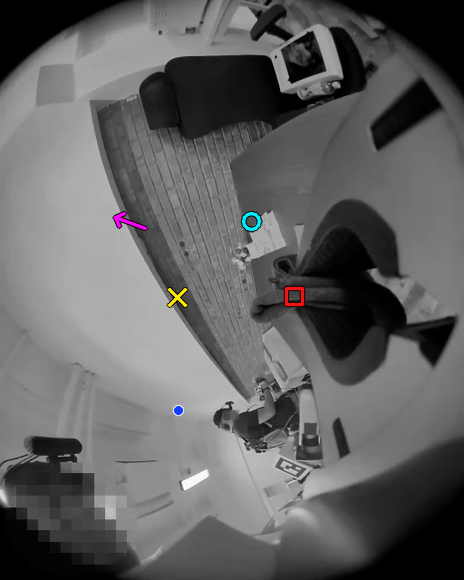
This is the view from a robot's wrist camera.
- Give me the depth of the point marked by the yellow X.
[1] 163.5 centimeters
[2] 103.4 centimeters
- 2
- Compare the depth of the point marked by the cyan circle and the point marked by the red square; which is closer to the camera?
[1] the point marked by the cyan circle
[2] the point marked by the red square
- 2
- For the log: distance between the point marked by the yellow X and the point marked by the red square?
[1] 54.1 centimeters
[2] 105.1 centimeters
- 2
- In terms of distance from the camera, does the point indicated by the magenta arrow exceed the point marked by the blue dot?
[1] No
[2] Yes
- 1
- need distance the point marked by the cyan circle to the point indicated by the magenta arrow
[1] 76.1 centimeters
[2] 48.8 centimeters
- 1
